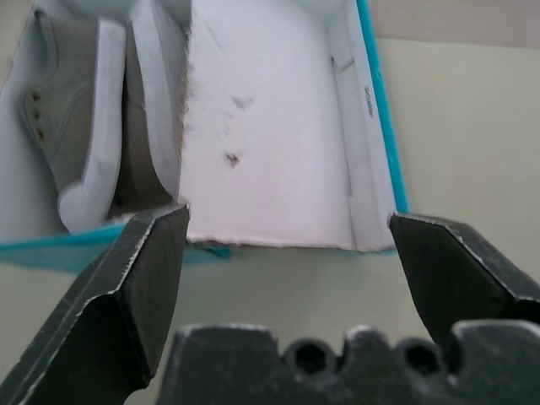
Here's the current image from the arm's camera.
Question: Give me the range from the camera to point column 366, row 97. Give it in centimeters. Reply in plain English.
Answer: Its depth is about 22.0cm.

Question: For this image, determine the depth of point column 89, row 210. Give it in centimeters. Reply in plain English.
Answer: 19.7cm.

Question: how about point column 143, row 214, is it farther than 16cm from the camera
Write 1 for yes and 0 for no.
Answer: 0

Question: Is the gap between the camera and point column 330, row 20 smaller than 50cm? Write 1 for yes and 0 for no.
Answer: 1

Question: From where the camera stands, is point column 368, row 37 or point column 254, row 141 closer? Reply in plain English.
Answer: Point column 254, row 141, it seems.

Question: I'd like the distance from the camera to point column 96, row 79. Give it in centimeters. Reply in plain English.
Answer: 20.9cm or so.

